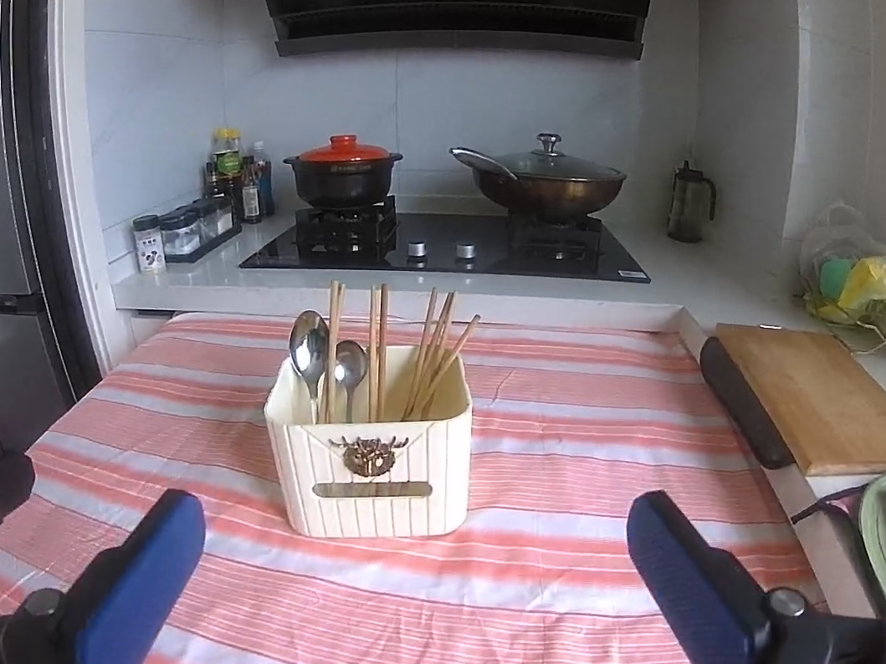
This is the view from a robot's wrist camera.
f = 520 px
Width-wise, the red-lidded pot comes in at 20.5cm.
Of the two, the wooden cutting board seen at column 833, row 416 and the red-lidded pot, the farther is the red-lidded pot.
